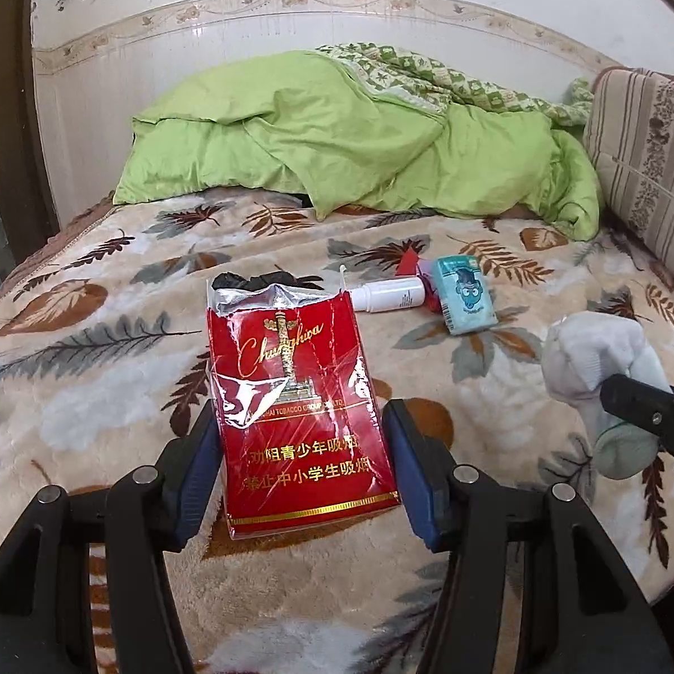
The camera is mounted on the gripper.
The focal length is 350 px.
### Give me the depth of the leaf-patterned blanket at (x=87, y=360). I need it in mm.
about 269 mm

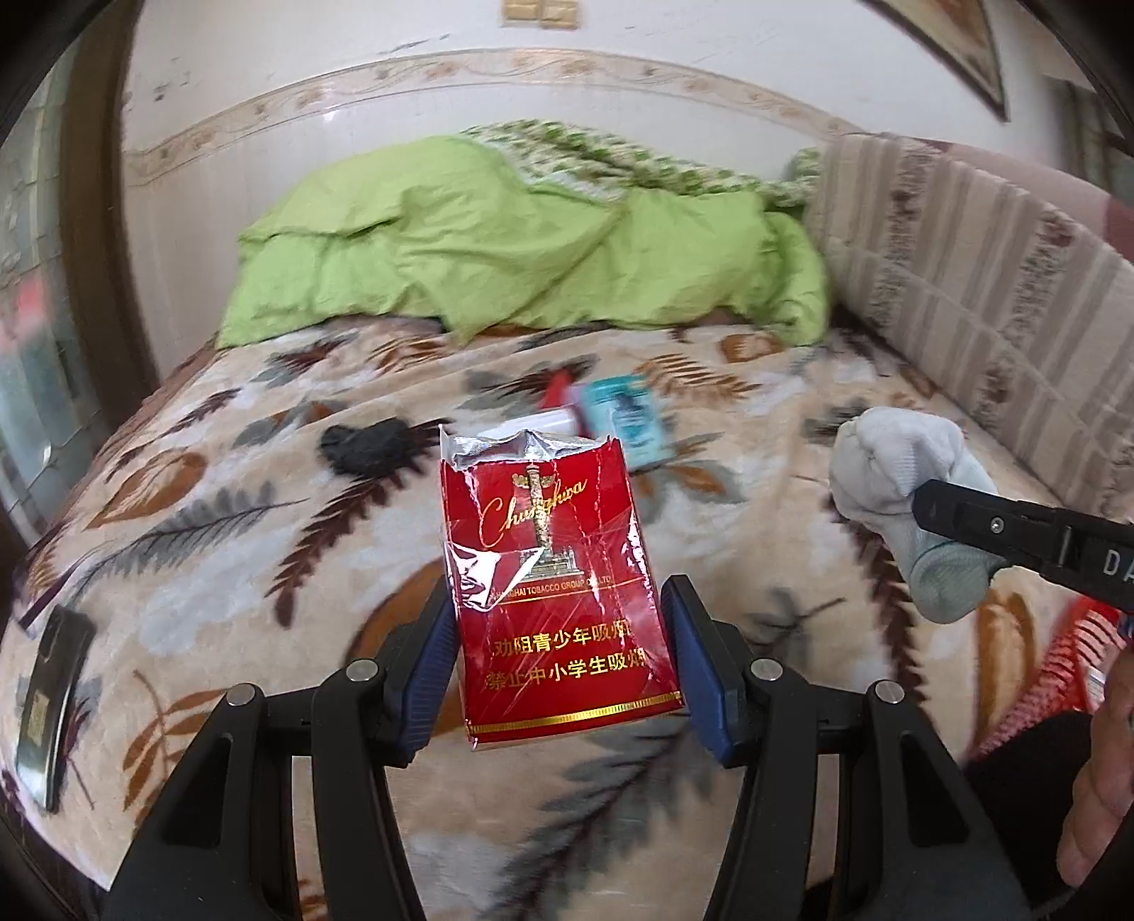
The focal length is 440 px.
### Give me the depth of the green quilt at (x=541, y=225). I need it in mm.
about 582 mm

